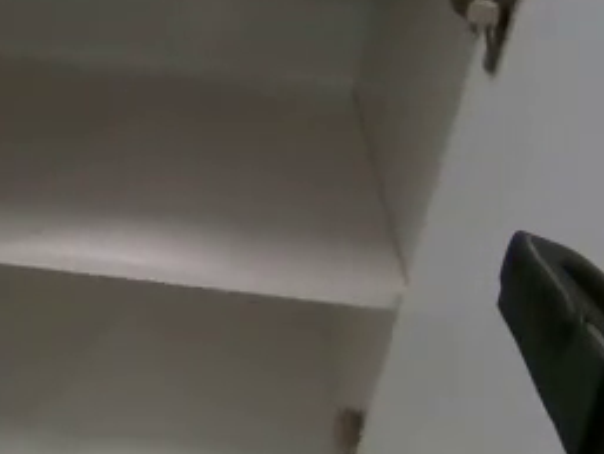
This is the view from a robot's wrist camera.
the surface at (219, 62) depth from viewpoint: 100.1 cm
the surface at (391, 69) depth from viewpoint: 80.8 cm
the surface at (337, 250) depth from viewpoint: 68.1 cm
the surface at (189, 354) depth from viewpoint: 89.8 cm
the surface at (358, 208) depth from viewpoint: 75.2 cm
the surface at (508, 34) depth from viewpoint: 51.1 cm
